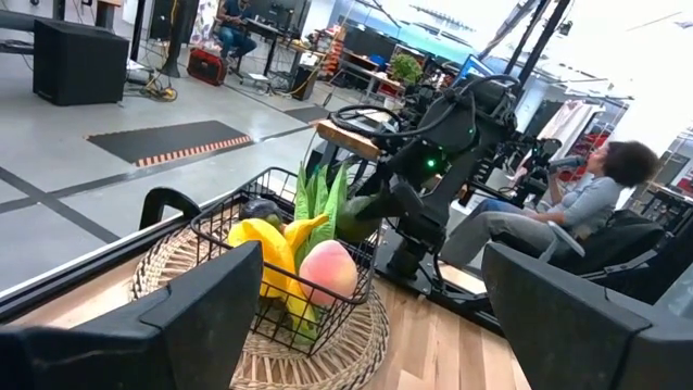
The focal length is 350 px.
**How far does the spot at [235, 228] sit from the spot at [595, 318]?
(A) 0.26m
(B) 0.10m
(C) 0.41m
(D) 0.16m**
C

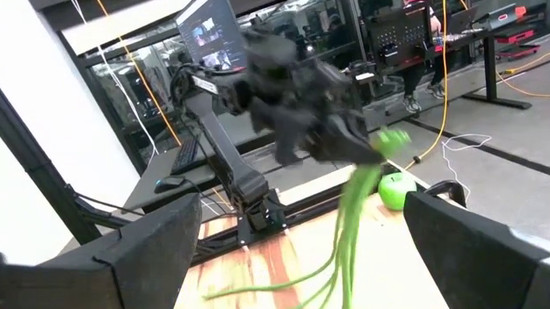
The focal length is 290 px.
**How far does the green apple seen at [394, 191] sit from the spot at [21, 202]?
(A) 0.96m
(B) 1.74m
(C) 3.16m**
C

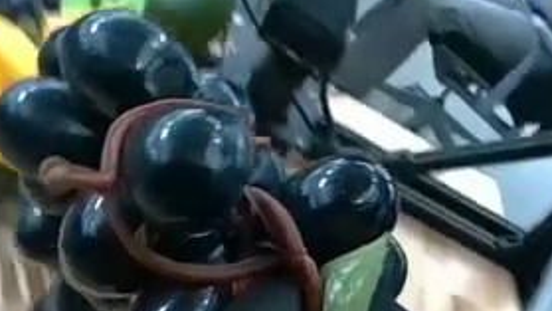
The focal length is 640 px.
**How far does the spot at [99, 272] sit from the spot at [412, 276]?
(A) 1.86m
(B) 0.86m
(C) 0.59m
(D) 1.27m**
C

